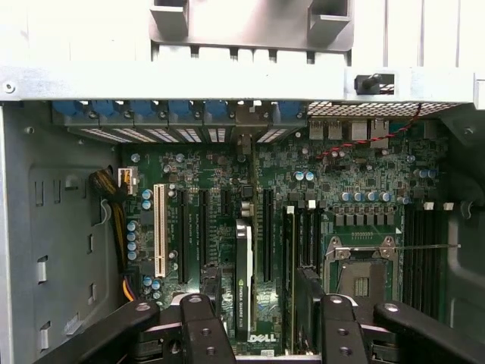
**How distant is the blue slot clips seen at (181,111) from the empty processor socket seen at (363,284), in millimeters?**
247

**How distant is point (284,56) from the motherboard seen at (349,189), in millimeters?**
151

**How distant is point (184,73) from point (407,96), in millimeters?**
106

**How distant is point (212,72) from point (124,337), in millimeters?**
110

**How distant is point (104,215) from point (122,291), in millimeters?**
91

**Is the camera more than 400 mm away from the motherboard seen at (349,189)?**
No.

